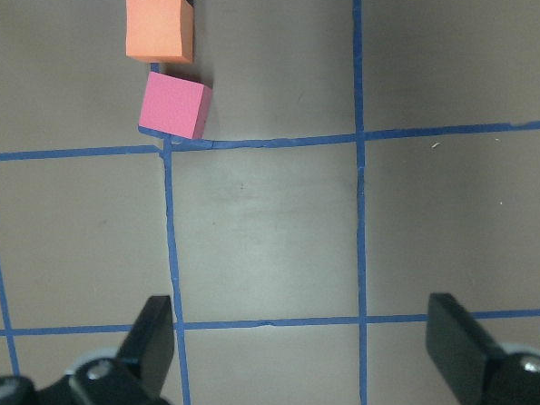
Which is the closer of the two, point (140,339) or the orange at (160,27)?
Point (140,339).
What is the direct line distance between point (79,387) and the orange at (160,27)? (Unit: mm)
About 412 millimetres.
Quick one: depth of point (402,332)? (Unit: mm)
About 558 millimetres.
Checking: how far is point (291,77) from my camera right now? (Unit: mm)
About 496 millimetres.
Is point (79,387) in excess of 170 millimetres from the lens? Return a boolean.
False
